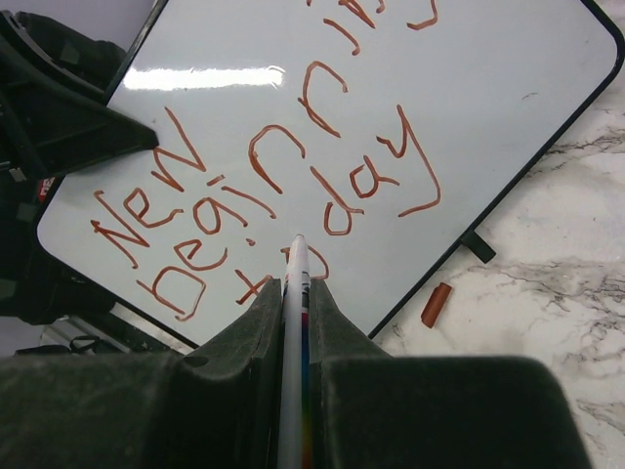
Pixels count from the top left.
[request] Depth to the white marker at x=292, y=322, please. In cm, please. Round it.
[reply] Around 12 cm.
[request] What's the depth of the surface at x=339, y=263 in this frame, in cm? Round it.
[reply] That's 34 cm.
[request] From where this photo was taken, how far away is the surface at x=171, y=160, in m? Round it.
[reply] 0.31 m.
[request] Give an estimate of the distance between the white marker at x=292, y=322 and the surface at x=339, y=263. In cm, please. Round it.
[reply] About 22 cm apart.
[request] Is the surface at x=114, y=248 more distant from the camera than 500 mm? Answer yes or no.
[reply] No
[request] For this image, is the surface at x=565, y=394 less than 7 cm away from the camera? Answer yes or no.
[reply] Yes
